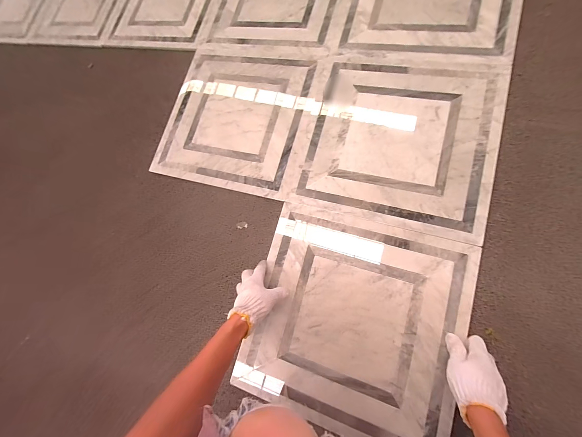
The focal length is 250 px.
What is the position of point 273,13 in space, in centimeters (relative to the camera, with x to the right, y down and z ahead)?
(-4.9, -59.4, 71.7)

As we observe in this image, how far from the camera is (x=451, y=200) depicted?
19.53 inches

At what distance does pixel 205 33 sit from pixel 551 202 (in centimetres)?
96.6

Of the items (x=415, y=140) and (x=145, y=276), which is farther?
(x=145, y=276)

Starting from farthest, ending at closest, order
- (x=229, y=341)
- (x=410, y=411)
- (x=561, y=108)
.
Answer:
(x=561, y=108)
(x=410, y=411)
(x=229, y=341)

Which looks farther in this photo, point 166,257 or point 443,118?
point 166,257

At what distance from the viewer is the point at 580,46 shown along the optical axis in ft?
1.700

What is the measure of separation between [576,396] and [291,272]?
1.654 feet

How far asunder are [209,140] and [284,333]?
510 mm

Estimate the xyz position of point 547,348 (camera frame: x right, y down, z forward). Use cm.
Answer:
(43.4, 21.9, 41.6)

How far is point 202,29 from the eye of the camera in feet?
2.503

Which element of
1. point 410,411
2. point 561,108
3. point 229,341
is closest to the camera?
point 229,341

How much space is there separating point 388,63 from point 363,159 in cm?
25.2

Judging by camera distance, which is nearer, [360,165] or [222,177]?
[360,165]

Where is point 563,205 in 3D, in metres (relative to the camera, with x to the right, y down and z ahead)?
(0.509, -0.024, 0.460)

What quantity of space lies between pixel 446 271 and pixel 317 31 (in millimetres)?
669

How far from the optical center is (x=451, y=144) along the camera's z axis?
0.517 meters

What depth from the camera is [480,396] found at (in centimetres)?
34.7

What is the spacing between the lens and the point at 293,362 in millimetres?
492

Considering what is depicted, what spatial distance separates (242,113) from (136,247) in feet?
1.469

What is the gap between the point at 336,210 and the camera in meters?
0.539

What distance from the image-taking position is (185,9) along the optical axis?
0.800 meters

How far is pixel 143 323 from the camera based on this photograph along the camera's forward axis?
0.601m
